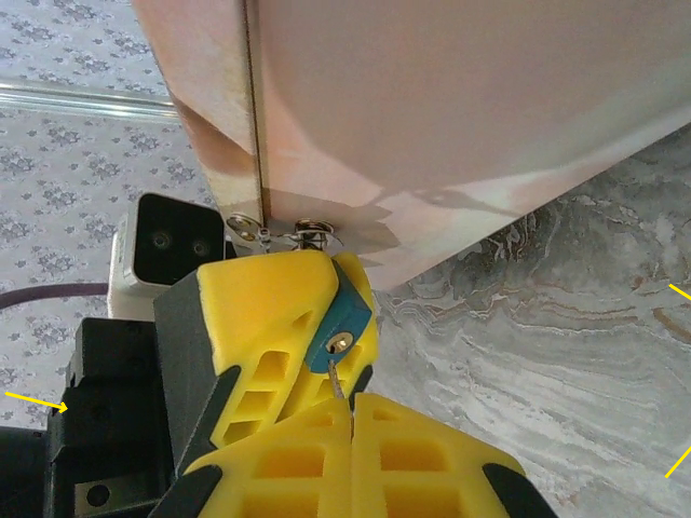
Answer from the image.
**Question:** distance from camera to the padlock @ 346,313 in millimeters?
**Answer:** 112 mm

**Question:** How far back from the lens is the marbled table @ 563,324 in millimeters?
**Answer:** 175 mm

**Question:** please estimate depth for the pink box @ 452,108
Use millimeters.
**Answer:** 67 mm

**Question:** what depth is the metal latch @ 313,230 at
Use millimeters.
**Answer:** 129 mm

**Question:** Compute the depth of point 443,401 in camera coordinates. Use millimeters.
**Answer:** 258 mm

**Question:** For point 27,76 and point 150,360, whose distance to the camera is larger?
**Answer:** point 27,76

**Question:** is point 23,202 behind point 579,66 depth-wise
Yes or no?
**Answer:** yes

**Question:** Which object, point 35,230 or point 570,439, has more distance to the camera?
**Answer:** point 35,230

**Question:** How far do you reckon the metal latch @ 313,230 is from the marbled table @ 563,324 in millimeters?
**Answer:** 116 mm

